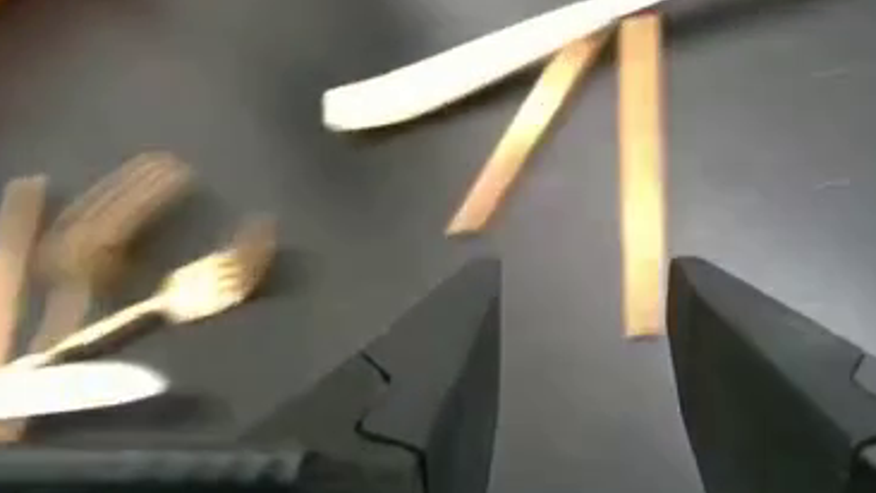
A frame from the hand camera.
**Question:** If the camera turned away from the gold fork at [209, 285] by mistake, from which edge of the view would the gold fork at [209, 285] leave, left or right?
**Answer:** left

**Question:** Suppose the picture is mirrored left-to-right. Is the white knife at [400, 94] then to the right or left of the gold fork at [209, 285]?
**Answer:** left

